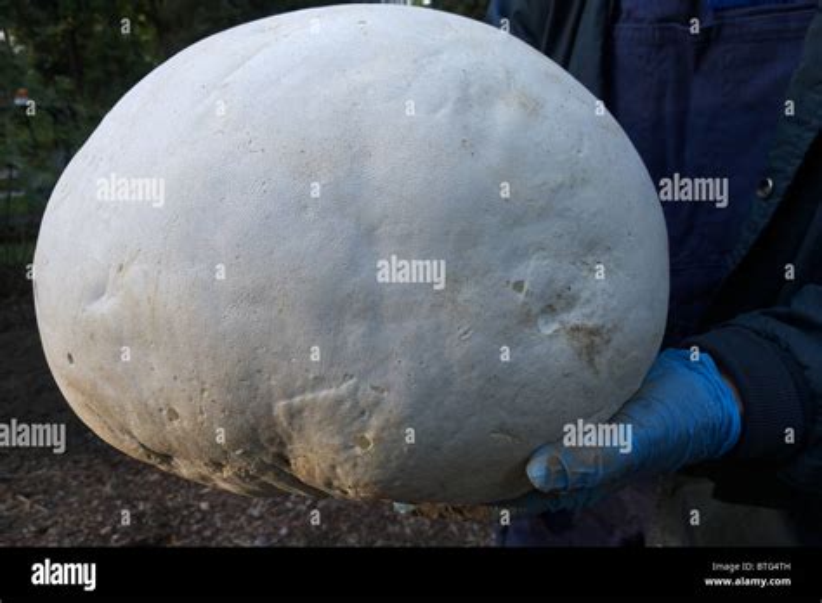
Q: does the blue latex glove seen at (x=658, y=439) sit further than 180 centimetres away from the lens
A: No.
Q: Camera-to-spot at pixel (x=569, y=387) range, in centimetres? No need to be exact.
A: 85 centimetres.
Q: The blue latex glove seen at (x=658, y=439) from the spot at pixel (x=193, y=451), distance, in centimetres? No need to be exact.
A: 31 centimetres.
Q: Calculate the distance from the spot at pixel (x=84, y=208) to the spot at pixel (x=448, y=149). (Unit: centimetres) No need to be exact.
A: 24 centimetres.
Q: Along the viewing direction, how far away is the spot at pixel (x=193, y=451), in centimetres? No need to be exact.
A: 87 centimetres.
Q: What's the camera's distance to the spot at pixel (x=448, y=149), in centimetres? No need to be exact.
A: 83 centimetres.
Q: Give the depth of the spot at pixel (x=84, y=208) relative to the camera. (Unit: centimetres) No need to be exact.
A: 87 centimetres.
